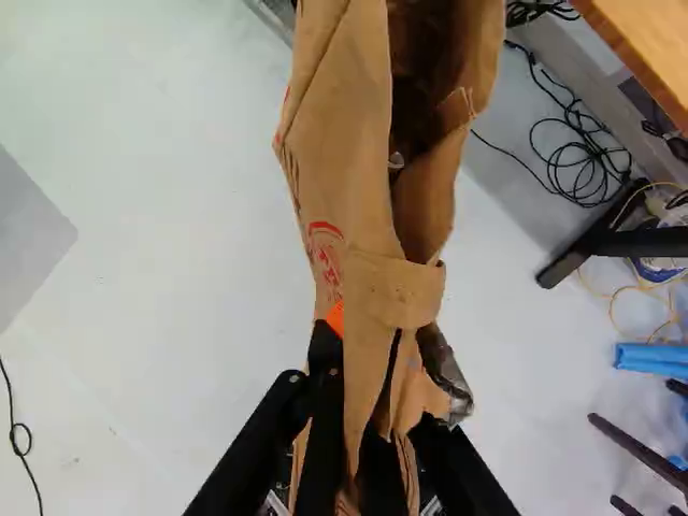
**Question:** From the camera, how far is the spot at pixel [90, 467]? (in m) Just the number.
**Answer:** 1.044

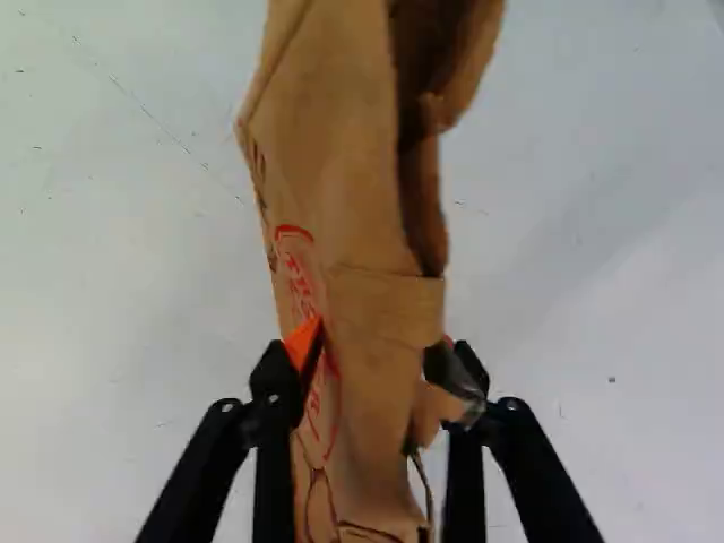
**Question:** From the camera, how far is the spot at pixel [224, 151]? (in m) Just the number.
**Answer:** 0.336

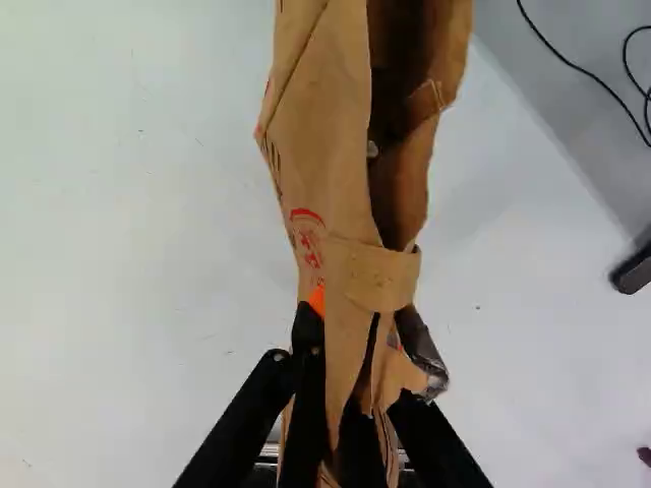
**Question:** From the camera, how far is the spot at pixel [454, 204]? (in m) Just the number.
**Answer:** 0.586

